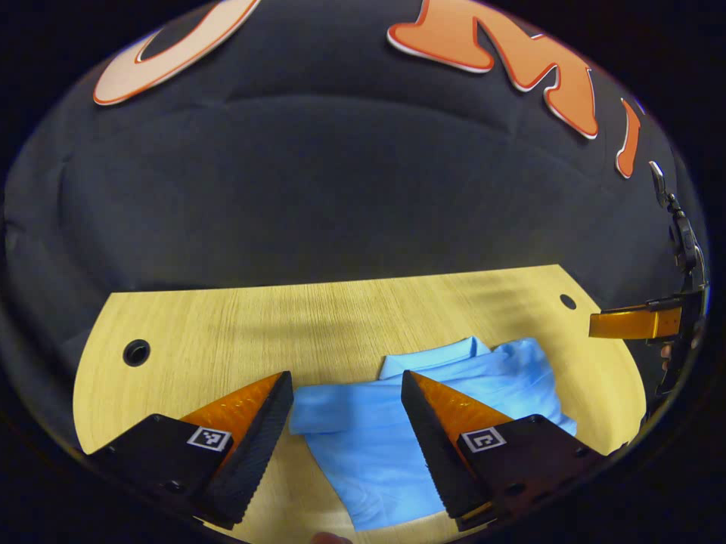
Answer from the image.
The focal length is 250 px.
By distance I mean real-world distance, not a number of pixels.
How far is point (512,267) away from point (393,292)?
30 cm
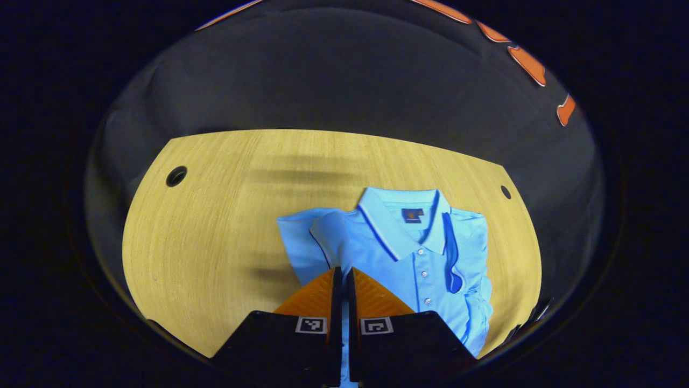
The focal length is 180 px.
How far is point (410,162) away from point (245,303)?
39 cm
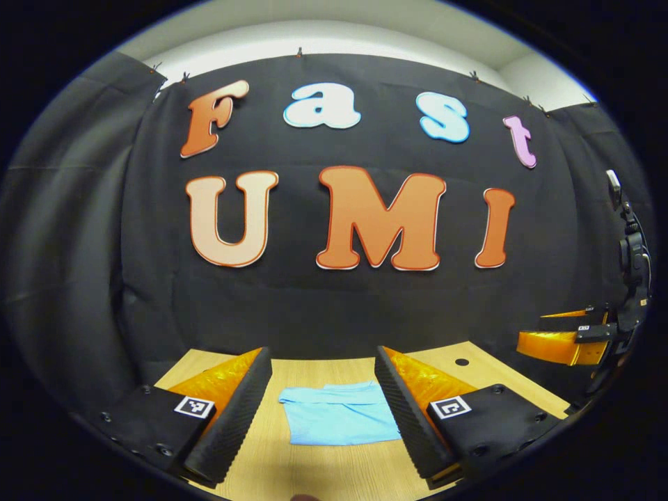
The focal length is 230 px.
How far is point (274,408) away from point (378,101)?
107 cm
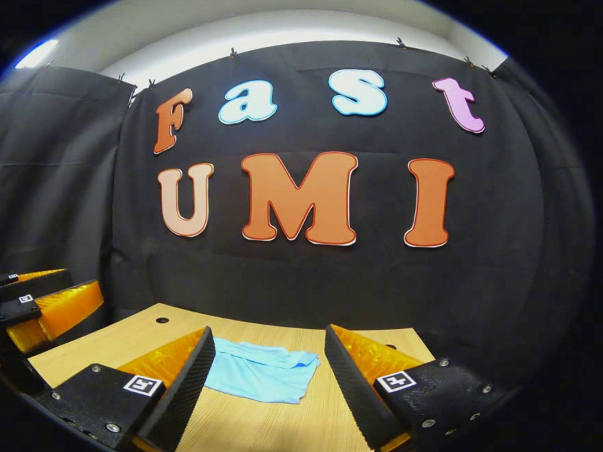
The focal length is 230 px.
How far is point (350,186) away from point (435,173)?
30 cm
